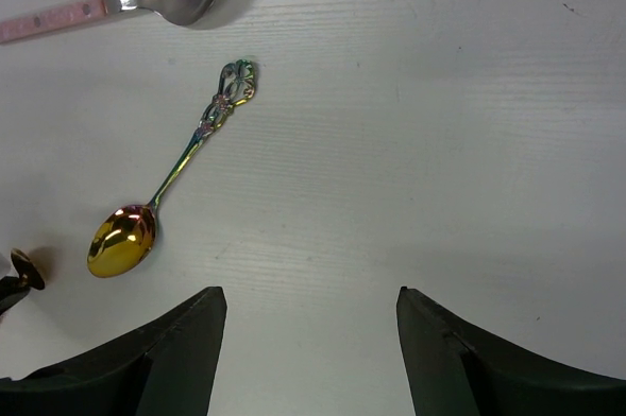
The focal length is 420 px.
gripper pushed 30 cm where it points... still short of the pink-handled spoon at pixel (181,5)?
Nope
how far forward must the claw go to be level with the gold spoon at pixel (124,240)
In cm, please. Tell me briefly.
Roughly 12.1 cm ahead of the tips.
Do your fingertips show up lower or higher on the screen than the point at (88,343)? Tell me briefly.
The fingertips are higher in the picture.
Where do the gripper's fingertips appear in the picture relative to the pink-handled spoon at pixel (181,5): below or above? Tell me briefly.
In the picture, the gripper's fingertips are below the pink-handled spoon at pixel (181,5).
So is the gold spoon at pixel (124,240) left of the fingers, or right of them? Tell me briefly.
Hmm, left.
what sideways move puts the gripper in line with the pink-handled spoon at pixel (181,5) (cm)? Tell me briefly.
About 7.6 cm to the left, I think.
